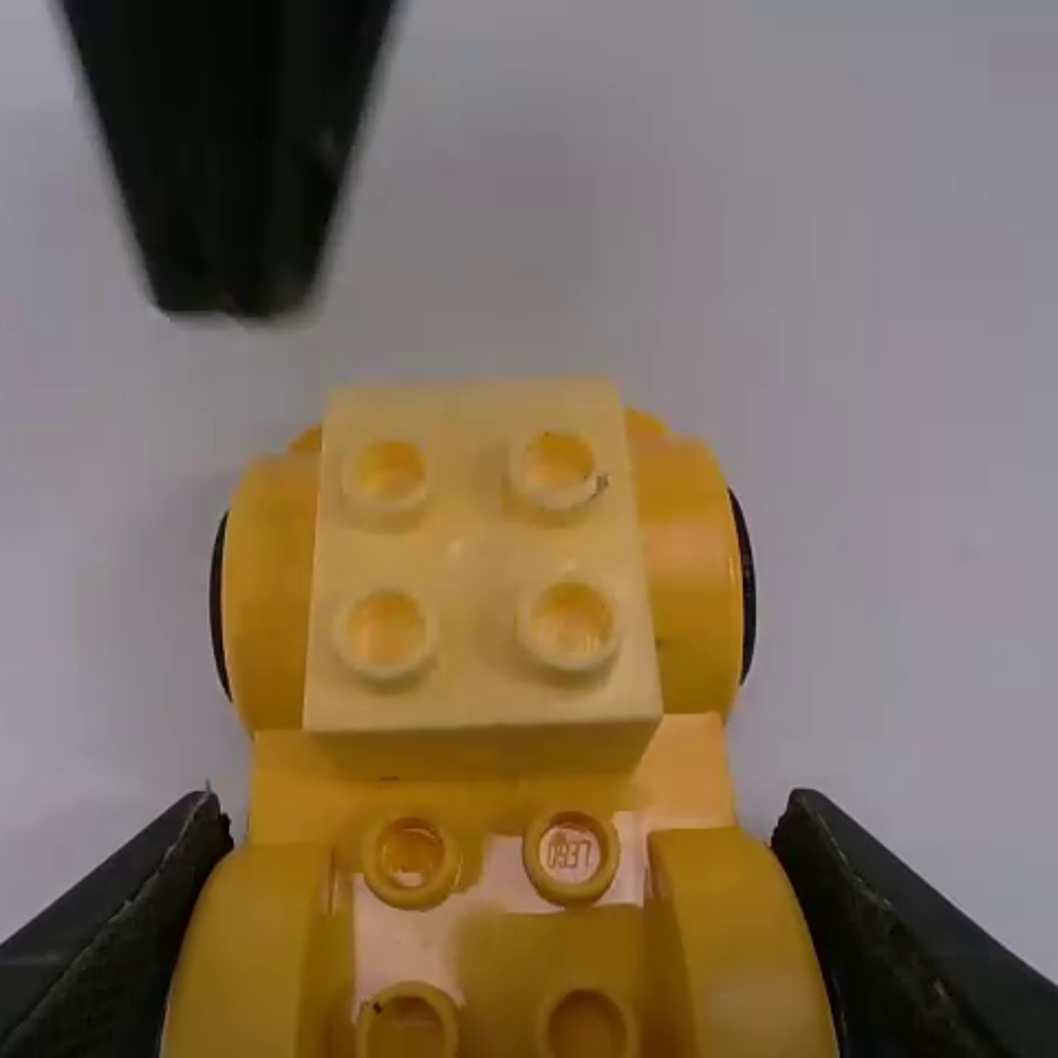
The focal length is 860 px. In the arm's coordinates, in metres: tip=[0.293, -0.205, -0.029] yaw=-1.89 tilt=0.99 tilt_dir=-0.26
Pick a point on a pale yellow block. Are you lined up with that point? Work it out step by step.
Pale yellow block: at (483, 549)
Where the gripper would land if it went straight down: (484, 849)
Offset right in the image ≈ 0.002 m
Offset up in the image ≈ 0.022 m
Image right, in the arm's axes = (cos(yaw), sin(yaw)) = (cos(-1.89), sin(-1.89)) = (-0.314, -0.949)
Image up, in the arm's axes = (-sin(yaw), cos(yaw)) = (0.949, -0.314)
Move = offset right × image right + offset up × image up = 0.002 × (-0.314, -0.949) + 0.022 × (0.949, -0.314) = (0.020, -0.009) m
New position = tip + move = (0.293, -0.205) + (0.020, -0.009) = (0.313, -0.214) m
Length of the move = √(0.020² + (-0.009)²) = 0.022 m
Lined up (within 0.02 m)? 0.022 ≥ 0.02, so no
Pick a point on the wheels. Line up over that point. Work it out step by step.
Wheels: at (746, 583)
Where the gripper would land if it went straight down: (484, 849)
Offset right in the image ≈ 0.030 m
Offset up in the image ≈ 0.027 m
Image right, in the arm's axes = (cos(yaw), sin(yaw)) = (cos(-1.89), sin(-1.89)) = (-0.314, -0.949)
Image up, in the arm's axes = (-sin(yaw), cos(yaw)) = (0.949, -0.314)
Move = offset right × image right + offset up × image up = 0.030 × (-0.314, -0.949) + 0.027 × (0.949, -0.314) = (0.016, -0.037) m
New position = tip + move = (0.293, -0.205) + (0.016, -0.037) = (0.309, -0.242) m
Length of the move = √(0.016² + (-0.037)²) = 0.040 m
Lined up before moving (within 0.02 m)? 0.040 ≥ 0.02, so no
